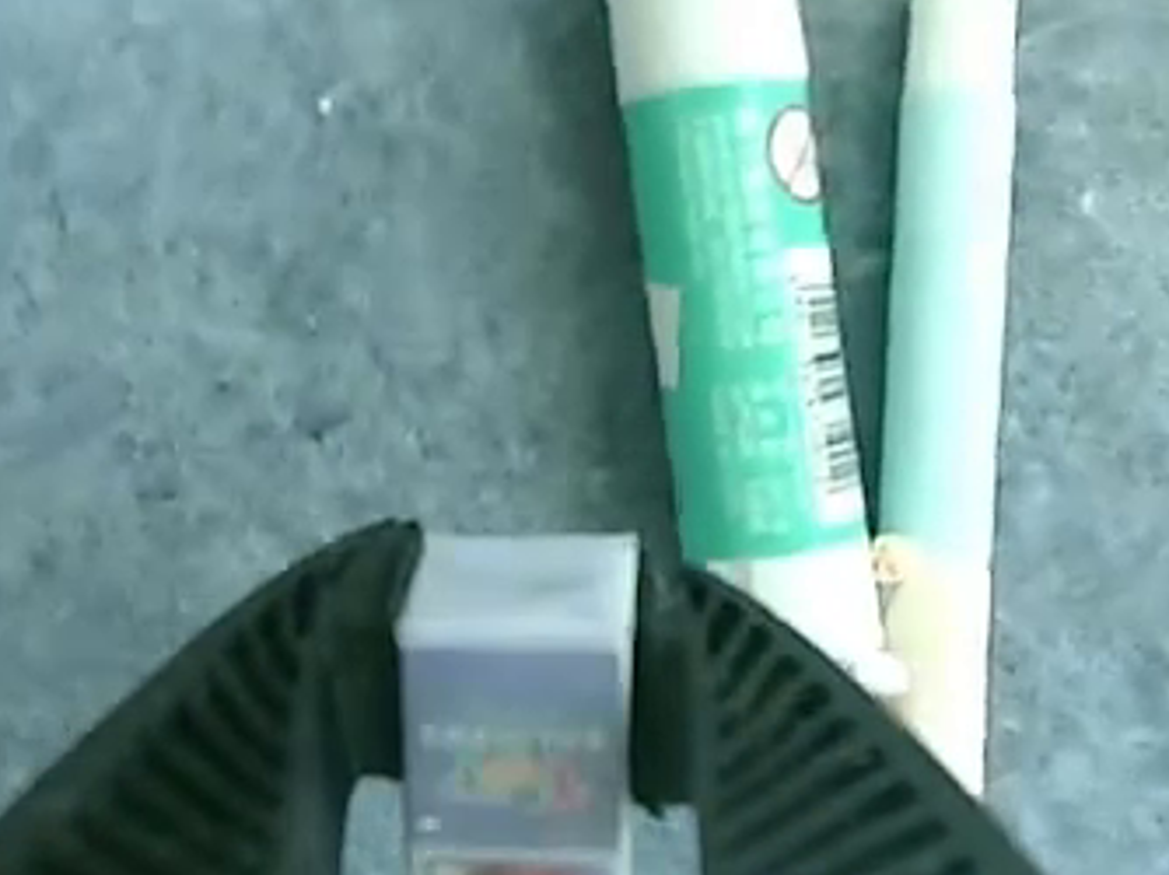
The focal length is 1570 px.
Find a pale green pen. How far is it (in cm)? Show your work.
Location: (960, 82)
Edge pixels: (886, 368), (997, 373)
Apparent size = sqrt((997 - 886)**2 + (373 - 368)**2) = 111 px
Actual size ~ 1.2 cm
Depth = focal length * actual size / apparent size = 1570 * 1.2 / 111 = 17.0 cm
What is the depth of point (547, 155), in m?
0.174
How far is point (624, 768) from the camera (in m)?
0.118
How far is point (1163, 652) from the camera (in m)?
0.175
